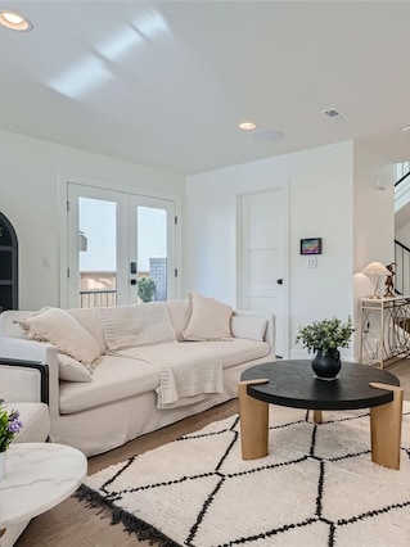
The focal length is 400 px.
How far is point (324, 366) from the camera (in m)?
2.33
